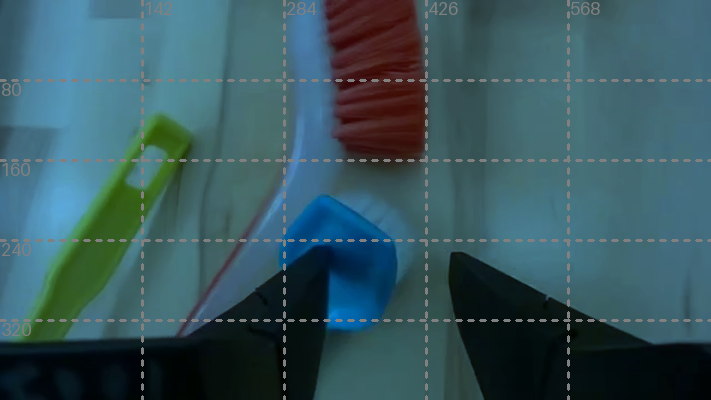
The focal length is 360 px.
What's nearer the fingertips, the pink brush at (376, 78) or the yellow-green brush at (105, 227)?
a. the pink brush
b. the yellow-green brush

a

